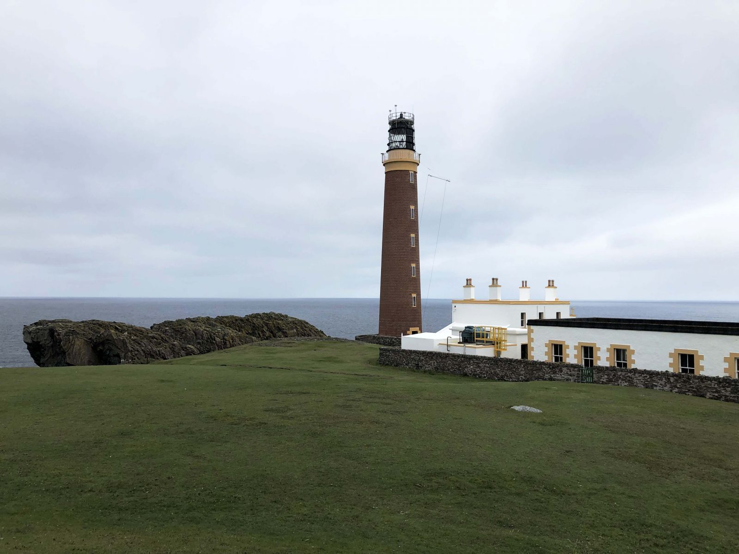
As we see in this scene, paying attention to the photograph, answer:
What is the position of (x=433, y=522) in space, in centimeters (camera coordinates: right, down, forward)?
(143, 547, 1136)

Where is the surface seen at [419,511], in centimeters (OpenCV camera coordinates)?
(117, 546, 1185)

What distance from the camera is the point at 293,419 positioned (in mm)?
18969

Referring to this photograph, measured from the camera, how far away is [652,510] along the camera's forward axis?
12297 millimetres

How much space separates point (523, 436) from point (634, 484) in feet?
14.1

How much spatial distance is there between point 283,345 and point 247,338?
18321 mm

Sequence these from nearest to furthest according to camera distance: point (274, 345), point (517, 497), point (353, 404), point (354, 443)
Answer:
point (517, 497) < point (354, 443) < point (353, 404) < point (274, 345)

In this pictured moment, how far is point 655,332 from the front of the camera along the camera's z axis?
28734mm

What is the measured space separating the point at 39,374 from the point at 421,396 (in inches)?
805

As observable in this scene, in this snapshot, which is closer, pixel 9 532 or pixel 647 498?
pixel 9 532

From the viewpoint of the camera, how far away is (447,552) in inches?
396

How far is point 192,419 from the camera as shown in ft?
61.7

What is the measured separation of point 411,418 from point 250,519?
9495 millimetres

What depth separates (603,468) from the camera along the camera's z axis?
1488 cm

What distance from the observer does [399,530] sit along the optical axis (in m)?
10.9

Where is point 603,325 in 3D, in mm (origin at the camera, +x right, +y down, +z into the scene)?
(14165, 2945, 30797)

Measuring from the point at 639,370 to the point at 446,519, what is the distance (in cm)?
2045

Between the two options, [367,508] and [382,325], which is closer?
[367,508]

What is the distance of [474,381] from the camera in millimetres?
32031

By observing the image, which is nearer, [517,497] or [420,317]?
[517,497]

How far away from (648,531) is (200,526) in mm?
9771

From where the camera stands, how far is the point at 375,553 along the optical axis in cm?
992

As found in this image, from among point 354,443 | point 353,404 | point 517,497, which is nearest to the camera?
point 517,497
